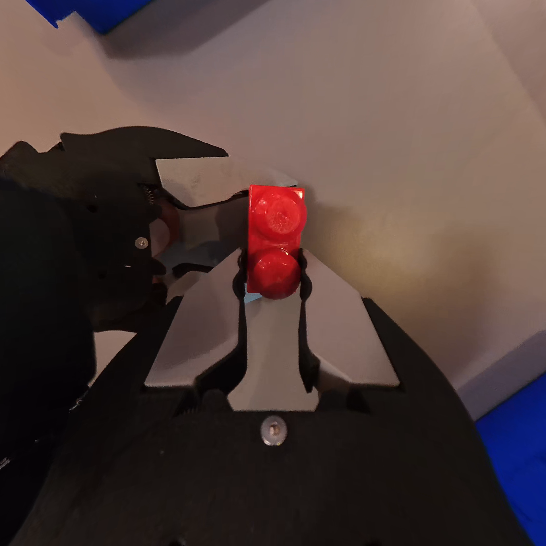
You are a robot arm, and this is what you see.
Question: need distance point x=485, y=434 to point x=138, y=266
a. 33 cm
b. 23 cm
Answer: a

Question: Estimate the camera's range to point x=485, y=434.
a. 13 cm
b. 22 cm
c. 58 cm
d. 36 cm
Answer: b

Question: Is point x=433, y=13 nearer to the point the photo was taken from than point x=126, y=186?
a. No
b. Yes
Answer: a

Question: What's the additional depth of point x=138, y=266 compared with point x=212, y=361?
a. 5 cm
b. 9 cm
Answer: a

Question: I want to know how far point x=401, y=504 is from the camera.
a. 1 cm
b. 4 cm
c. 2 cm
Answer: b

Question: What depth does the camera see point x=277, y=537 at?
a. 2 cm
b. 4 cm
c. 7 cm
Answer: b

